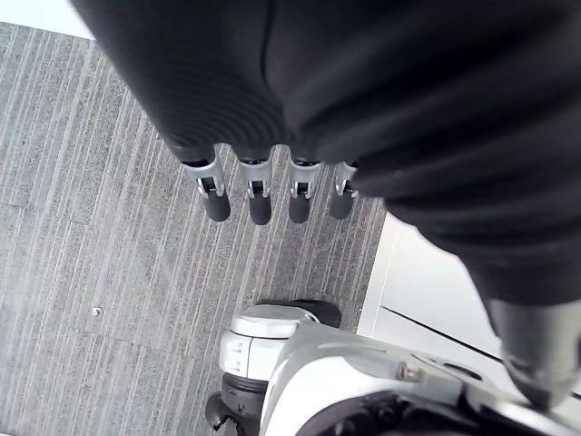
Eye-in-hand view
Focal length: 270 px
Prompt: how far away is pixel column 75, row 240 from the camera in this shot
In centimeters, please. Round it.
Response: Somewhere near 54 cm.

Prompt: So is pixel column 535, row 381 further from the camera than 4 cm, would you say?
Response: Yes

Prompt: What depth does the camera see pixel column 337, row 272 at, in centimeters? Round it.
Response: 57 cm from the camera.

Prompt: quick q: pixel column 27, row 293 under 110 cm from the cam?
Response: Yes

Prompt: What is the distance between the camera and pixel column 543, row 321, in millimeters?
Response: Roughly 73 mm from the viewpoint.

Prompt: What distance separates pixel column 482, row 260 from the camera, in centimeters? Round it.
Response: Somewhere near 7 cm.

